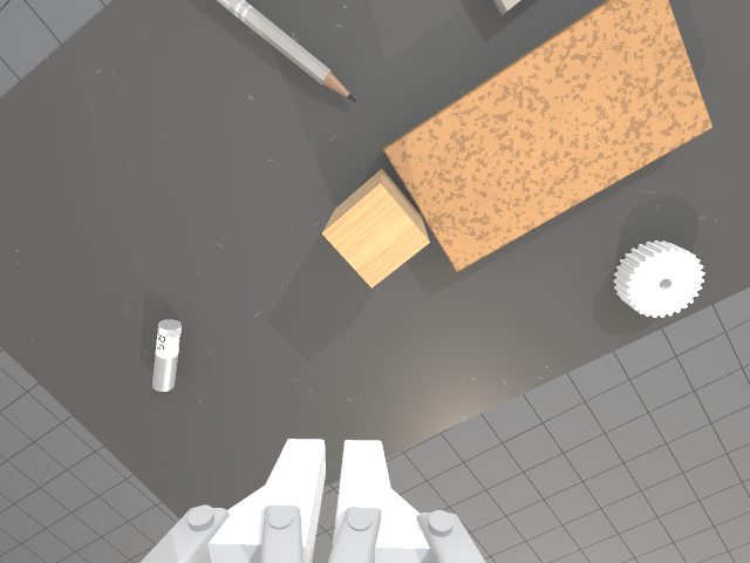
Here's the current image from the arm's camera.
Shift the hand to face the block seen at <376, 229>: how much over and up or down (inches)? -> right: 0.4 and up: 1.1
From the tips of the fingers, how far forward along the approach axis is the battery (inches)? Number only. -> 6.6
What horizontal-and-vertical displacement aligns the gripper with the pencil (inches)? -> left: 1.5 and up: 4.5
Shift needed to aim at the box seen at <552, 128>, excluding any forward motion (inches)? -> right: 4.0 and up: 2.9
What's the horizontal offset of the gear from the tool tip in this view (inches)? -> right: 7.0
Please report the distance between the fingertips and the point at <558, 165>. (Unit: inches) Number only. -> 7.8
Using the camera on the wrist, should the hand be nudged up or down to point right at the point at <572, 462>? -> down
